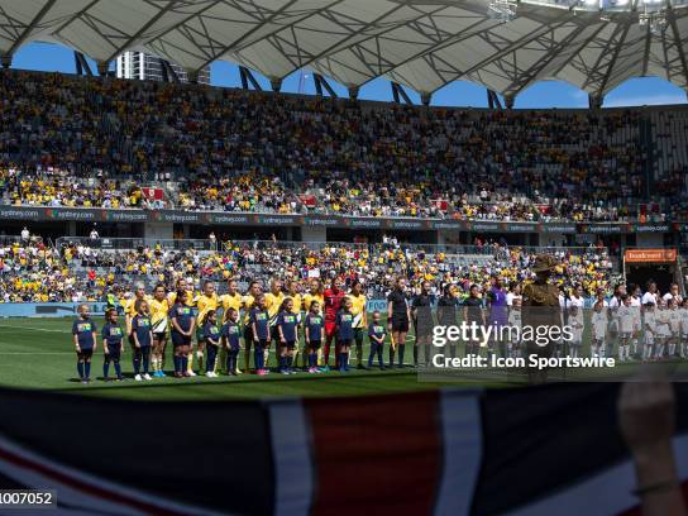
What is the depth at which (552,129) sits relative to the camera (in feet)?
217

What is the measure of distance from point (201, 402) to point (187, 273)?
130ft

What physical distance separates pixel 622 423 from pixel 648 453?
95 mm

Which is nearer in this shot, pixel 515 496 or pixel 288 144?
pixel 515 496

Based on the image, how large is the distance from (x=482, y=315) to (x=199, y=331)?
5758 mm

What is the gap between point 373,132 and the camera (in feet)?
199

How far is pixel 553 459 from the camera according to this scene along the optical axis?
298 cm

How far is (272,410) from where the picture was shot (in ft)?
9.13

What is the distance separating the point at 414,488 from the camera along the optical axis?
2.87m

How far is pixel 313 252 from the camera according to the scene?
47570mm

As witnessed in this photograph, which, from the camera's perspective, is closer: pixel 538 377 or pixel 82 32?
pixel 538 377

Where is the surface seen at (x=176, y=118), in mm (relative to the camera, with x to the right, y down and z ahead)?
(-9934, -8286, 54167)

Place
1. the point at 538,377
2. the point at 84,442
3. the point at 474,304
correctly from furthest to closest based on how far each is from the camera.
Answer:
the point at 474,304
the point at 538,377
the point at 84,442

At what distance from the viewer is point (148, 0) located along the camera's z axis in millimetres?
42820

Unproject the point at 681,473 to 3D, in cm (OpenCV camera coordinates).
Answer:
(111, 71, 299)

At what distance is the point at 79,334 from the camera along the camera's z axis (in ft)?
53.9

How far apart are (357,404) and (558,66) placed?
5957 cm

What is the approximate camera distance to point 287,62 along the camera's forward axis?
5536 cm

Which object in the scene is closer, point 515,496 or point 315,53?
point 515,496

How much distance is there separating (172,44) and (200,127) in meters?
5.16

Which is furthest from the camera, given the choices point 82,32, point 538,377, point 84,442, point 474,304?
point 82,32

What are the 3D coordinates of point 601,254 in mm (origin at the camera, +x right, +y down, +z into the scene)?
(15743, -194, 55779)

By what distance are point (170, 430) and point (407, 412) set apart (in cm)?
74
